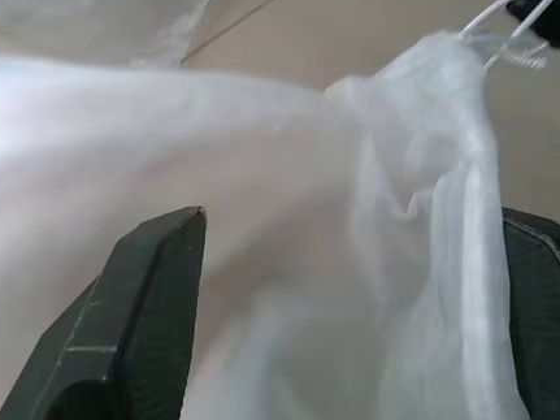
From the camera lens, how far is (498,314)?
7.9 centimetres

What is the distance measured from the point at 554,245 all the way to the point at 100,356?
0.063m

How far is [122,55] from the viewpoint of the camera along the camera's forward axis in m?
0.288

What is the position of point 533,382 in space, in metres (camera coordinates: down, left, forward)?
(0.026, -0.038, 0.076)

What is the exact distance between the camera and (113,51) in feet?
0.944

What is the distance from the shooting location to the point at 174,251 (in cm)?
8.0

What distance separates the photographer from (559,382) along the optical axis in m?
0.070

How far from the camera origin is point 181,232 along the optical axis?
83mm

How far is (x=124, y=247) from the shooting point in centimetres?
7.8

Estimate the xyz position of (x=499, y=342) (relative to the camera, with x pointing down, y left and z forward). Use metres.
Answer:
(0.020, -0.034, 0.078)

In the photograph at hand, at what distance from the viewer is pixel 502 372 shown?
0.077 metres

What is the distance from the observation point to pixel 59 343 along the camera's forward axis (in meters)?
0.063

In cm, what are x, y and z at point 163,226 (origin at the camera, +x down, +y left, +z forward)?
(0.3, 1.9, 8.4)
